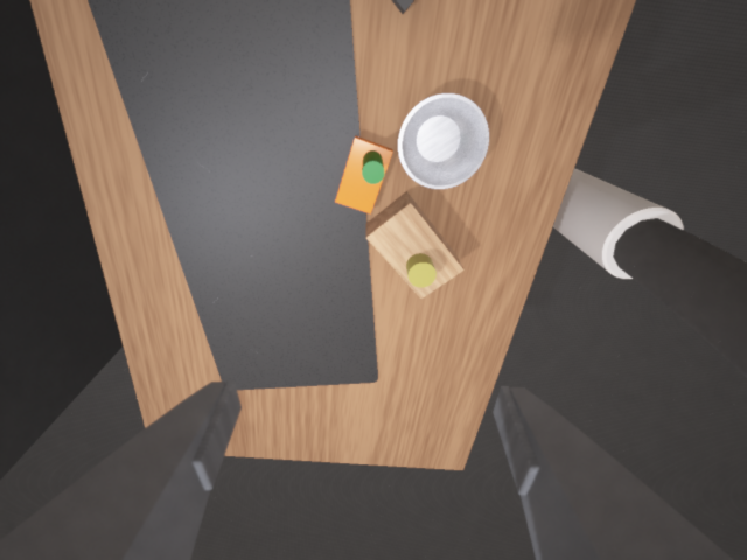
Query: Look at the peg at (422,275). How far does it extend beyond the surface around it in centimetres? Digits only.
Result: 2
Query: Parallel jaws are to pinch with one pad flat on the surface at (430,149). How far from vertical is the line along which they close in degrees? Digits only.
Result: 0
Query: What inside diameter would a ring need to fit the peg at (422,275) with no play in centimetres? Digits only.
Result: 3
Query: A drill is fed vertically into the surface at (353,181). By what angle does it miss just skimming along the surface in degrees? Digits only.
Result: 90
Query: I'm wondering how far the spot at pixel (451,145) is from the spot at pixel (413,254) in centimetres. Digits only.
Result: 12
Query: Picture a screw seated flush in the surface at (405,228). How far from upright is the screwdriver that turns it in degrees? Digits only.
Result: 0
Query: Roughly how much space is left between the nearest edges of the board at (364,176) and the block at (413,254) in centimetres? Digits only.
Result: 1
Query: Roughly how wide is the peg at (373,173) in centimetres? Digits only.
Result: 2
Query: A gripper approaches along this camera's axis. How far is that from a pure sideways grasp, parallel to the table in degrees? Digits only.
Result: 61
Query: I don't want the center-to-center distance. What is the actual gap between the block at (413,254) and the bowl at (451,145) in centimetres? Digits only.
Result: 2
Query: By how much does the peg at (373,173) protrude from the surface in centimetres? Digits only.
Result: 6
